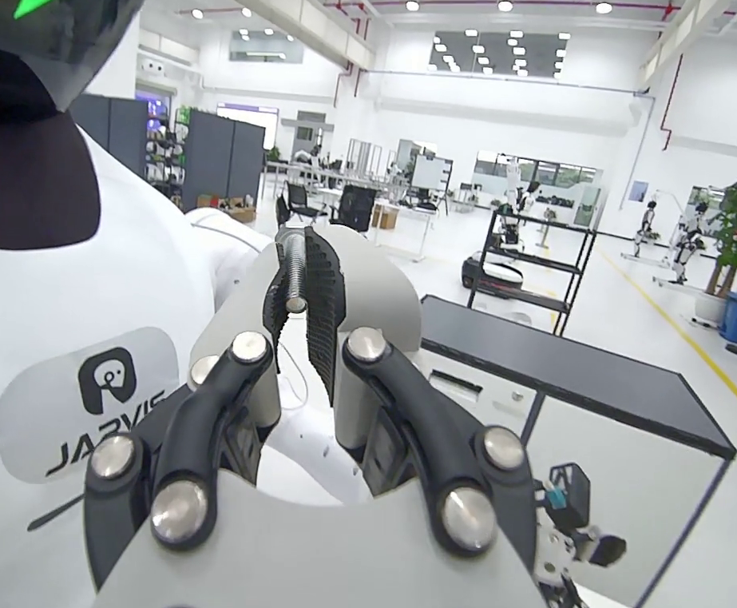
From where the picture was taken, pixel (x=262, y=292) is about 0.3ft away.
From where the picture was taken, pixel (x=538, y=457) is about 3.0ft away.
From where the picture was taken, pixel (x=638, y=142) is about 18.2ft away.
From where the picture was taken, pixel (x=498, y=104) is about 19.8ft away.
From where the picture was taken, pixel (x=281, y=103) is about 20.0ft away.
